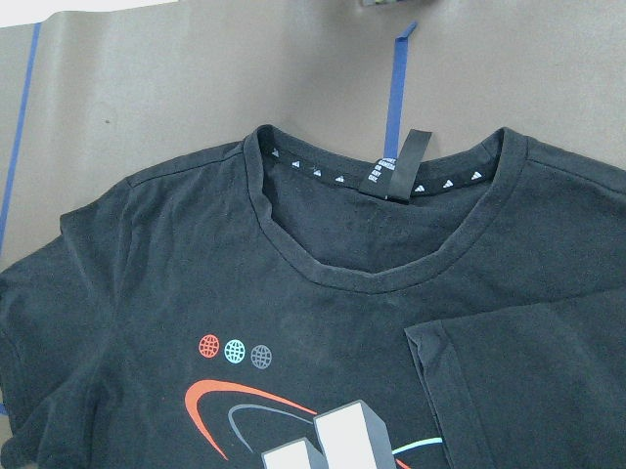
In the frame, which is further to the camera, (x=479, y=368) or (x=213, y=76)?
(x=213, y=76)

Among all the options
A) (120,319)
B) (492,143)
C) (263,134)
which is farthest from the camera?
(120,319)

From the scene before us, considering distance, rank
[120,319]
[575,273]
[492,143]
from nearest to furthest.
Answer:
1. [575,273]
2. [492,143]
3. [120,319]

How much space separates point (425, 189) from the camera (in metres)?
0.319

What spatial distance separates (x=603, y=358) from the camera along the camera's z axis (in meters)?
0.264

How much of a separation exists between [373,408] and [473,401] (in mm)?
68

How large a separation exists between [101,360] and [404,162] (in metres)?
0.305

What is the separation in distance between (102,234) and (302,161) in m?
0.199

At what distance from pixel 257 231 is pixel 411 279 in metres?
0.126

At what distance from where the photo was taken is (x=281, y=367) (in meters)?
0.340

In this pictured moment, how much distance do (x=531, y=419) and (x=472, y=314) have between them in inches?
2.77

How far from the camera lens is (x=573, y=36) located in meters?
0.302

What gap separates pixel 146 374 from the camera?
1.232ft

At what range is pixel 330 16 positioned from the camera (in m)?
0.367

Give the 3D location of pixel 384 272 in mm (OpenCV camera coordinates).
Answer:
(50, 28, 319)

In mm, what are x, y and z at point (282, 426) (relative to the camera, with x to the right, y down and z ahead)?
(-24, 143, 334)

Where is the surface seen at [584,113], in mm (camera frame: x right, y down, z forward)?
(176, -78, 294)

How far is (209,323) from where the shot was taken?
36.4 cm

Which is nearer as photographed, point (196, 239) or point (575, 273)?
point (575, 273)

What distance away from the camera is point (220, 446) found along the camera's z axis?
348 mm

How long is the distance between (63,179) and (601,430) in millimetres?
483

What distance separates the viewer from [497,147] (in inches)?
11.98

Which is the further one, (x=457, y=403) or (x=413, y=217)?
(x=413, y=217)
